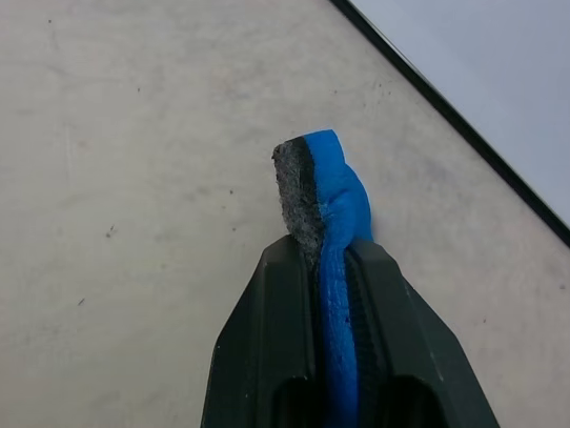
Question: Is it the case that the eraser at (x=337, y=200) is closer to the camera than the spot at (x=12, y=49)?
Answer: Yes

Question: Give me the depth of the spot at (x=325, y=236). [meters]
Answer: The spot at (x=325, y=236) sits about 0.085 m away.

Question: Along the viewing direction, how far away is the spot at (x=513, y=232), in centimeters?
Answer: About 14.0 cm.

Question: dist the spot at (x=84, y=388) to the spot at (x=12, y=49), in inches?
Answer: Best guess: 5.0 in.

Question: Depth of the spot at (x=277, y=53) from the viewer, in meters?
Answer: Looks like 0.172 m.

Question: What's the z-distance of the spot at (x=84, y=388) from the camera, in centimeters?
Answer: It's about 9.8 cm away.

